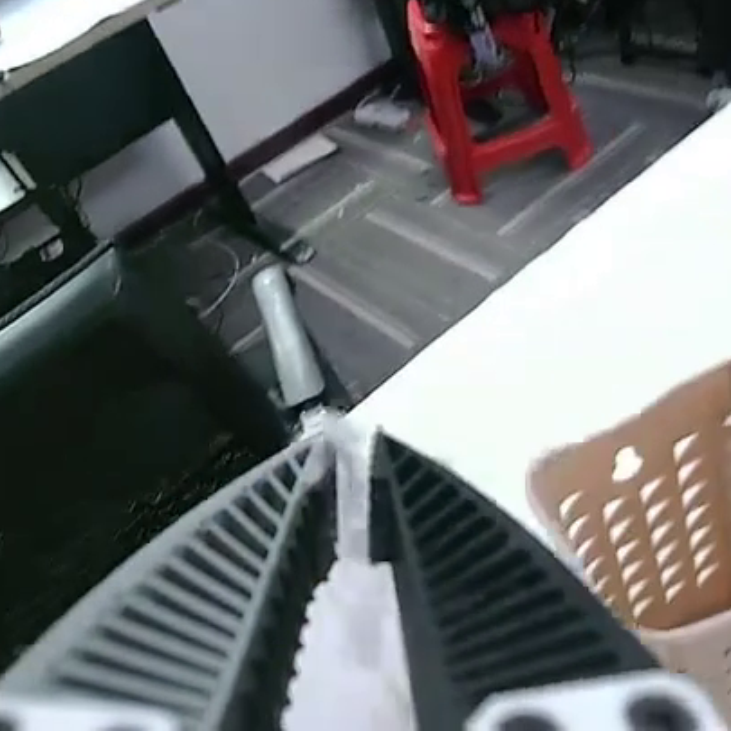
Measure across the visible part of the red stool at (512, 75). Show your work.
Actual size ≈ 31.2 cm
Endpoints: (428, 106), (559, 59)
Size in the image = √((559 − 428)² + (106 − 59)²) = 139 px
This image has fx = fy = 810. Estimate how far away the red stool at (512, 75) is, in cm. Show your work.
Depth = focal length × actual size ÷ size in the image = 810 × 31.2 ÷ 139 = 181.8 cm
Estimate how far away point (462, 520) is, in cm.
10.8
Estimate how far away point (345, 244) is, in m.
2.04
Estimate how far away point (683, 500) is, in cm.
30.1
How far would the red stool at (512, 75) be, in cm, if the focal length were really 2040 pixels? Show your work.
Depth = focal length × actual size ÷ size in the image = 2040 × 31.2 ÷ 139 = 457.9 cm
